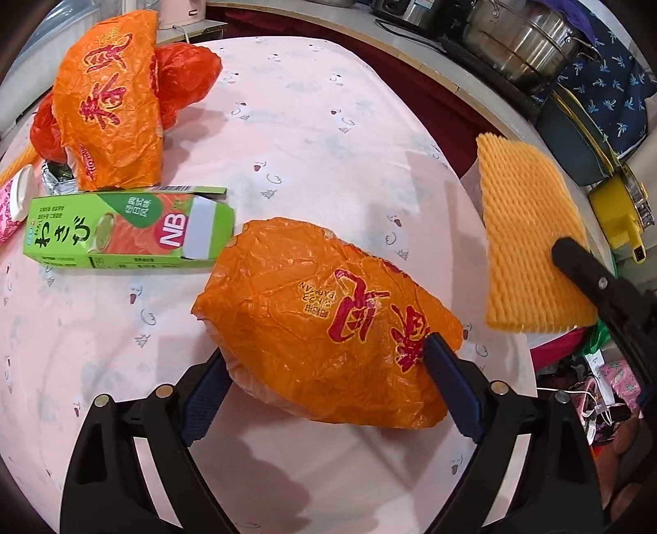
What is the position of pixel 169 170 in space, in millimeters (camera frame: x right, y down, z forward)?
(-114, -69, 145)

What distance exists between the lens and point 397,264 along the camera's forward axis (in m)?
0.154

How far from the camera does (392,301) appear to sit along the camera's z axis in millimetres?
101

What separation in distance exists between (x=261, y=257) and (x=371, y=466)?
0.123 m

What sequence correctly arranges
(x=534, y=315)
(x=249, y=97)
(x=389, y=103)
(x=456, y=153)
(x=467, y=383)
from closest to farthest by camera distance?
(x=467, y=383) → (x=534, y=315) → (x=249, y=97) → (x=389, y=103) → (x=456, y=153)

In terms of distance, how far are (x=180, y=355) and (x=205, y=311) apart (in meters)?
0.044

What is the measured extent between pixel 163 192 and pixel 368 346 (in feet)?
0.437

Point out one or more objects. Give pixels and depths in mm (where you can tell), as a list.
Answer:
- crumpled orange plastic bag [320,312]: 91 mm
- sleeve [529,231]: 109 mm
- green carton [122,231]: 101 mm
- pink bottle [9,210]
- pink tablecloth [307,136]: 185 mm
- red bag [185,73]: 105 mm

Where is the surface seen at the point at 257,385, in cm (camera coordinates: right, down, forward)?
(-2.7, 4.4, 8.4)

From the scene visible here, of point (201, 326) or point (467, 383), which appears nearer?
point (467, 383)

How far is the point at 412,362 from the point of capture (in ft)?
0.316

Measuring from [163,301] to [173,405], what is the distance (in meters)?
0.070

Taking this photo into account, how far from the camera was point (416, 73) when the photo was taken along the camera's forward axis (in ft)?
1.036

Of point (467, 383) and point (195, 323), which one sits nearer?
point (467, 383)

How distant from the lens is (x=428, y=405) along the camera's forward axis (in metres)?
0.092

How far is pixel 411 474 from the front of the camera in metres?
0.104

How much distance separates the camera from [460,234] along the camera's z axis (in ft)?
0.585

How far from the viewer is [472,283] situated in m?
0.163
